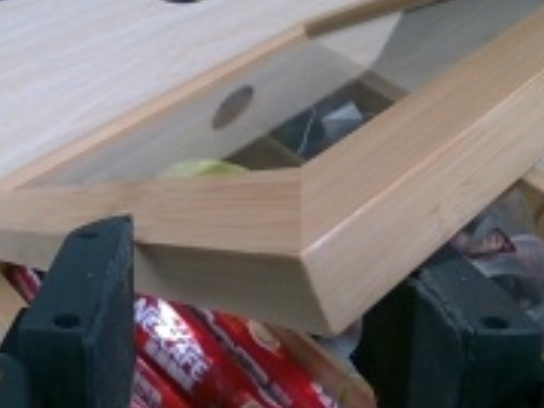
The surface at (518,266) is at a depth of 11.7 in.
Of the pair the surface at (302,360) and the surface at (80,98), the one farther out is the surface at (80,98).
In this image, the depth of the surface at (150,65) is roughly 18.9 in.
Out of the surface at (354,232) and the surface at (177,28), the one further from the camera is the surface at (177,28).
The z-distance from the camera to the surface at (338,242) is 3.4 in.
